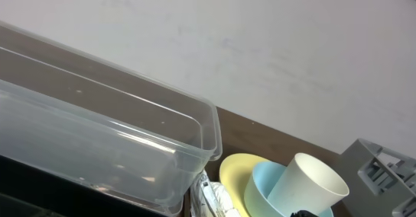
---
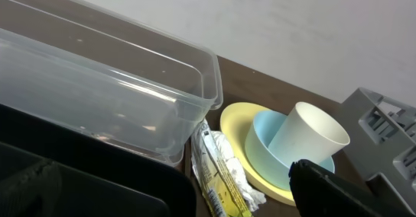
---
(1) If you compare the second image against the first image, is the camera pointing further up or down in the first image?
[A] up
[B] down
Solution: A
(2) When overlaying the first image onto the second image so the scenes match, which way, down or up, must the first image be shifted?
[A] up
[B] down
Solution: A
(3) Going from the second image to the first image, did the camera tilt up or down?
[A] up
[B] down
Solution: A
